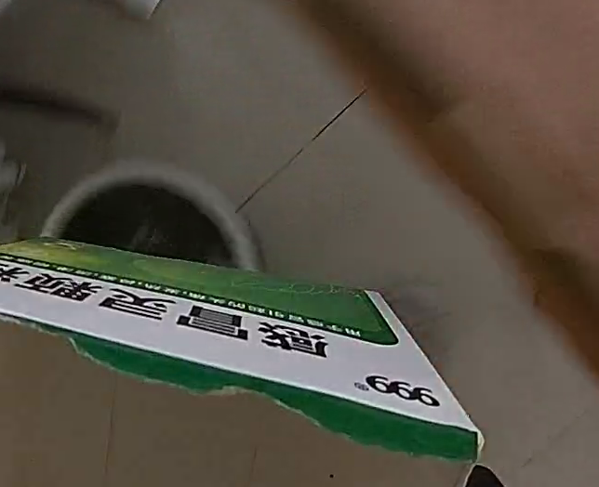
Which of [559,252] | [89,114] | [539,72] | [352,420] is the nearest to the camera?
[352,420]

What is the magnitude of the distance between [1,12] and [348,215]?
0.67m

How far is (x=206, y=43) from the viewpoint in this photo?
804 millimetres

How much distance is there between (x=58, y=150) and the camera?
840 millimetres

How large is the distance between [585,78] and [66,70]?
0.89 meters

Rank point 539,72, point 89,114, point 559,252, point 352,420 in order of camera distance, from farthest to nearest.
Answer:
1. point 89,114
2. point 559,252
3. point 539,72
4. point 352,420

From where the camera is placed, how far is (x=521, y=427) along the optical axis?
0.79m

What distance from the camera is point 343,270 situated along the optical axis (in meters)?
0.81

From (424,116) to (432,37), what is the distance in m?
0.15

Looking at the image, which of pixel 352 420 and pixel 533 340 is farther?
pixel 533 340

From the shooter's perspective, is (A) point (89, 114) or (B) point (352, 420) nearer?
(B) point (352, 420)

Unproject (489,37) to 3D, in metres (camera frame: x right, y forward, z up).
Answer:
(0.034, 0.090, 0.034)

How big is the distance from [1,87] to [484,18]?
0.56 m

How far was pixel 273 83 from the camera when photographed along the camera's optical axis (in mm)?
799

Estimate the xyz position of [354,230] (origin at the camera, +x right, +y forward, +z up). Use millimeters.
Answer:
(78, 802, 19)

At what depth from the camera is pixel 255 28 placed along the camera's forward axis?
0.80 metres

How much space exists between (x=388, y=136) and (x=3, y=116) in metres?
0.62

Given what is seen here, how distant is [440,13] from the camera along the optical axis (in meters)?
0.09

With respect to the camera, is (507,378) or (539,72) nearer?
(539,72)

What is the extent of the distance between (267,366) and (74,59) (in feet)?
2.90

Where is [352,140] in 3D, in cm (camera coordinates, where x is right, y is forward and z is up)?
(7.6, 79.4, 14.2)

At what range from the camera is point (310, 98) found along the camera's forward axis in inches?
31.34

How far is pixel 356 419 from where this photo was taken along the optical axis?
0.07m
